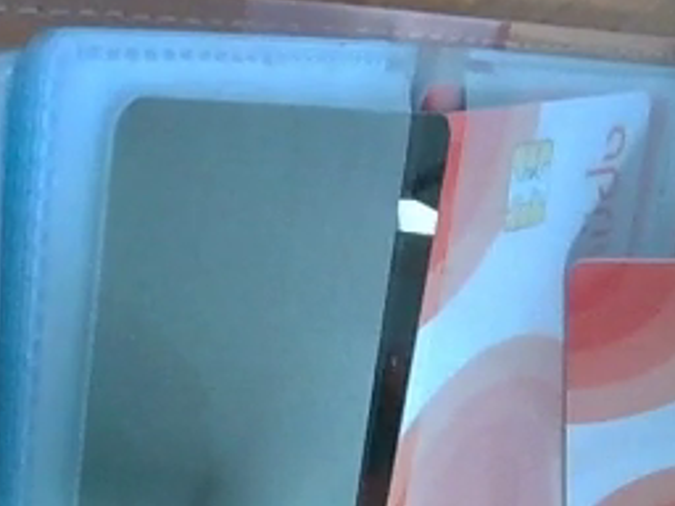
greater camera distance (point (69,441), point (613,154)) - Point (613,154)
greater camera distance (point (77,88), point (507,117)) - Point (507,117)
camera range to point (175,48) - 8.6 cm
point (19,162) / point (507,117) distance - 6.7 cm
camera depth of point (19,162) - 7.7 cm
point (19,378) z distance from camera - 7.9 cm
true distance point (77,88) to point (19,378) - 2.3 cm
